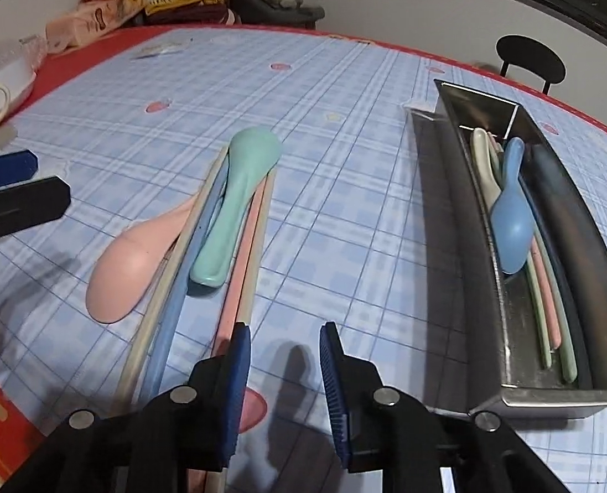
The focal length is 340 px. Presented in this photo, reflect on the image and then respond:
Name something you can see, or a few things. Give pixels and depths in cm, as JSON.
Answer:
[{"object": "worktop", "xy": [340, 108], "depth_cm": 30.4}]

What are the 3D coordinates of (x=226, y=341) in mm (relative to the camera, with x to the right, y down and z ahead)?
(-34, 42, 145)

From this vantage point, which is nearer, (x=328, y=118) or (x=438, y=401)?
(x=438, y=401)

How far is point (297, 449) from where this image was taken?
117mm

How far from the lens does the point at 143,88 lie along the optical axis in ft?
1.10

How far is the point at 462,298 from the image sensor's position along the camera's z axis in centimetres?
16.7

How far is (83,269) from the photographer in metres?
0.17

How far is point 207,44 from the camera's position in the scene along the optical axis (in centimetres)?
45.6

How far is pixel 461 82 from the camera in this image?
0.40m

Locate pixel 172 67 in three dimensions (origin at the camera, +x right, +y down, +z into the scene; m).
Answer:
(-0.171, -0.240, 0.384)

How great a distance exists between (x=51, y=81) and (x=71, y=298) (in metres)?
0.48

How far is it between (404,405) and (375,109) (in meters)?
0.29

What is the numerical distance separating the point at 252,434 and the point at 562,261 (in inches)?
8.44

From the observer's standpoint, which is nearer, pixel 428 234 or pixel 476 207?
pixel 476 207

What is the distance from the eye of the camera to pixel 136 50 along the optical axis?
461mm

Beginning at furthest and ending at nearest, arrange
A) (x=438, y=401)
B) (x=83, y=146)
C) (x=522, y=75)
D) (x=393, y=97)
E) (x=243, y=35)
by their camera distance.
(x=522, y=75), (x=243, y=35), (x=393, y=97), (x=83, y=146), (x=438, y=401)

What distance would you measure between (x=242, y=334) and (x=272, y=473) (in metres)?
0.06

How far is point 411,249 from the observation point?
0.19 metres
